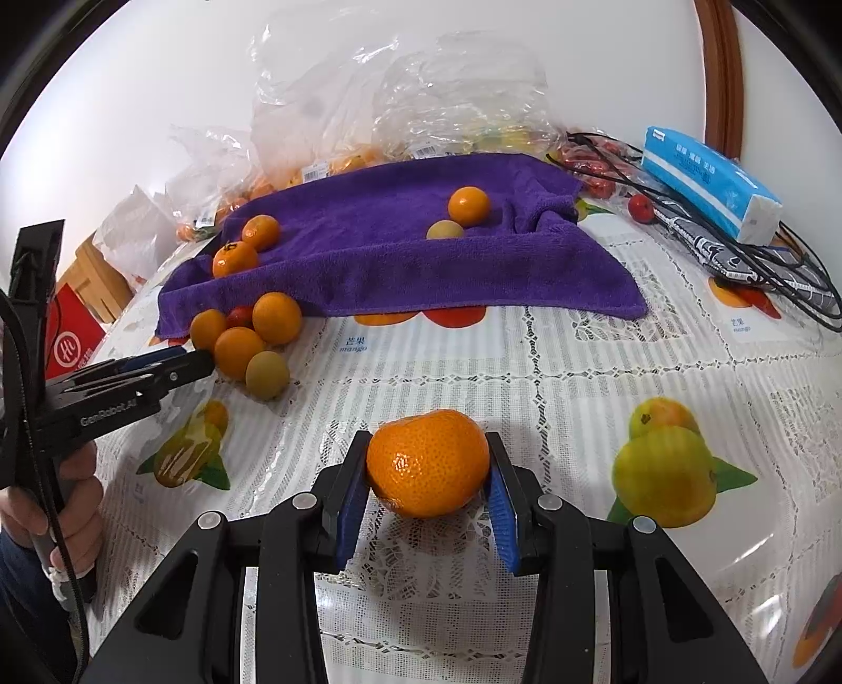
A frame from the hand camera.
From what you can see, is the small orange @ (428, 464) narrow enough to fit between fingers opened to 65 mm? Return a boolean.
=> True
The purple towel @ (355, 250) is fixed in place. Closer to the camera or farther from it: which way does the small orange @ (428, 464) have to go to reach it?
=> farther
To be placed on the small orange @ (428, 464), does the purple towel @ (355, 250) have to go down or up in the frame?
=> down
